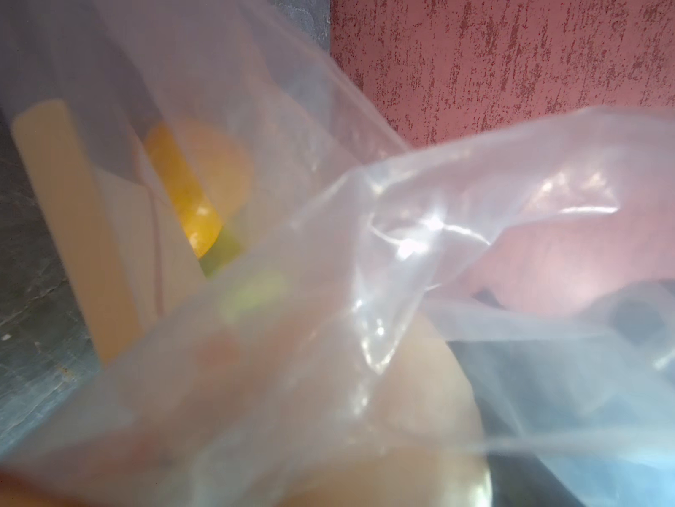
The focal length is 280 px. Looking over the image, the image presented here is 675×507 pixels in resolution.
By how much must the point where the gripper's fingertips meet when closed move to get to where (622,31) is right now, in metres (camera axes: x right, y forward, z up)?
(0.433, 0.310, 0.371)

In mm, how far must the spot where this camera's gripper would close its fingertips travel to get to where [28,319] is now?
184

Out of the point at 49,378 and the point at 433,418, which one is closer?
the point at 433,418

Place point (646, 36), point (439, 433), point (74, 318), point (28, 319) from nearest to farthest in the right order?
point (439, 433) → point (28, 319) → point (74, 318) → point (646, 36)

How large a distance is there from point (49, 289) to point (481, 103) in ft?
1.968

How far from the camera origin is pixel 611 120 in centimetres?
44.1

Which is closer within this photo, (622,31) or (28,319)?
(28,319)

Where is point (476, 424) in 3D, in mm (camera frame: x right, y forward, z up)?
(45, 89, -51)

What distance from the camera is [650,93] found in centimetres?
41.7

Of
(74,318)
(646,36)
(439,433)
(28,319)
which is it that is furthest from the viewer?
(646,36)

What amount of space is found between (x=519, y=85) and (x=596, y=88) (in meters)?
0.117

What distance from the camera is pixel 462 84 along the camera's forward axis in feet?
1.633

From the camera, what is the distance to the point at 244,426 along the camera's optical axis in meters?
0.078

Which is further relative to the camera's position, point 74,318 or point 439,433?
point 74,318

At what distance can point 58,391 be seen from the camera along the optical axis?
181 mm

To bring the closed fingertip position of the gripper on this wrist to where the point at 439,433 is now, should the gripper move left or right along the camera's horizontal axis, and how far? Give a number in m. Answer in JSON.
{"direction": "right", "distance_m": 0.018}

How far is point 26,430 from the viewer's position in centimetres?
16.9

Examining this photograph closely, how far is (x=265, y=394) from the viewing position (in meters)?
0.083

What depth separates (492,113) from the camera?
496 mm

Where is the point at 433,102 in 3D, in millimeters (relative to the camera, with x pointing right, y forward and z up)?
(182, 523, 267)

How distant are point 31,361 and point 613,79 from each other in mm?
736

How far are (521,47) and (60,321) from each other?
0.651m

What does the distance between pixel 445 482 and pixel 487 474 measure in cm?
1.0

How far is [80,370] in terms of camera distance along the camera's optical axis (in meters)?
0.191

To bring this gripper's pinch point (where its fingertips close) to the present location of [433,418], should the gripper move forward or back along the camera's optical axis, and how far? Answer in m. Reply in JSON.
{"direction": "back", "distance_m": 0.026}

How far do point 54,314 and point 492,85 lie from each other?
617 millimetres

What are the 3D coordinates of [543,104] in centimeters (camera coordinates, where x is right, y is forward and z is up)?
(35.8, 46.6, 24.2)
